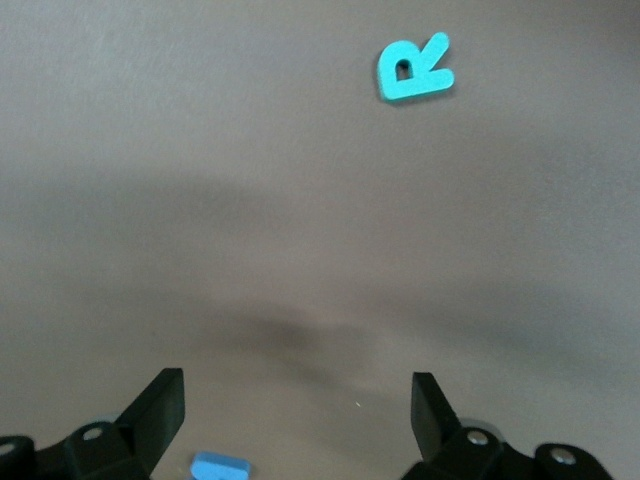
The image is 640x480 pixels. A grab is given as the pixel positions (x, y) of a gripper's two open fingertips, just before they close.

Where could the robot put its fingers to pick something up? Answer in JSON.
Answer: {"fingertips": [[398, 10], [424, 126]]}

